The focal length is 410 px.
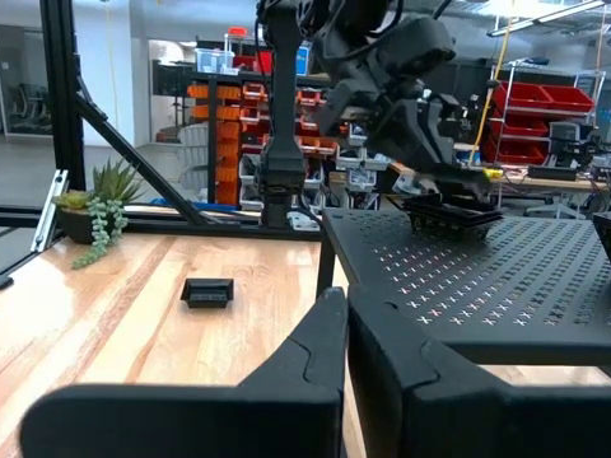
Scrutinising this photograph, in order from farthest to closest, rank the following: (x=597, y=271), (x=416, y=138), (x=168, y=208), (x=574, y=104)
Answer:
1. (x=574, y=104)
2. (x=168, y=208)
3. (x=416, y=138)
4. (x=597, y=271)

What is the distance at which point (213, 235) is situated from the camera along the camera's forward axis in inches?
29.47

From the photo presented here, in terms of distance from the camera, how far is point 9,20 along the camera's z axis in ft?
12.02

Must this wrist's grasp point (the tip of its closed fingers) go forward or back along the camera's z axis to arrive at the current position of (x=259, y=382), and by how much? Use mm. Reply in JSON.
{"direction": "back", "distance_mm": 50}

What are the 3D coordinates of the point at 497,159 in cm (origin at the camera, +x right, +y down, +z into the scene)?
(165.2, -59.9, 358.3)

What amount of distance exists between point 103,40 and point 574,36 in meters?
4.45

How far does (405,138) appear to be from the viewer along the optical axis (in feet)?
1.28

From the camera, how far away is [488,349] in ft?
0.61

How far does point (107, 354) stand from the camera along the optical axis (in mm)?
398

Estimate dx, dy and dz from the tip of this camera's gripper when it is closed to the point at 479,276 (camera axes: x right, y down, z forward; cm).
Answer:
(9.8, 1.0, 14.7)

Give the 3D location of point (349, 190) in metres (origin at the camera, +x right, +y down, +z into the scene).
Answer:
(0.247, -0.219, 2.345)

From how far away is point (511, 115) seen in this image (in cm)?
355.5

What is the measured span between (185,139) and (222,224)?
2096 mm

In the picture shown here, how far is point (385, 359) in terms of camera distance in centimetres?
6.9

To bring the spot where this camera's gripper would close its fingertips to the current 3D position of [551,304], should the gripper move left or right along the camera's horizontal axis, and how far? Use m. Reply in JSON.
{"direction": "right", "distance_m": 0.127}

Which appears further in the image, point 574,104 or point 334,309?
point 574,104

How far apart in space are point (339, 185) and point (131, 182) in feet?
5.77

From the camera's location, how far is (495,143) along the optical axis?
139.82 inches

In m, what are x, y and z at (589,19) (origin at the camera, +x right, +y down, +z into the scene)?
(2.640, -1.944, 3.849)

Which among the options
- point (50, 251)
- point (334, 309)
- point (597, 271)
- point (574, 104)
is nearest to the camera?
point (334, 309)

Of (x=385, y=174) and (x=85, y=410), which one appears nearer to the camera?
(x=85, y=410)

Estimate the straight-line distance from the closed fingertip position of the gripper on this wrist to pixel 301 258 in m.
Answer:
0.58

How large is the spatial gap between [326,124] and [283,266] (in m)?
0.32

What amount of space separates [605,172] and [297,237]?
2479 mm

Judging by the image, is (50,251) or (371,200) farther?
(371,200)

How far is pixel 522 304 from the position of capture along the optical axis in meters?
0.23

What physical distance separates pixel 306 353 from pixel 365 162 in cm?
224.3
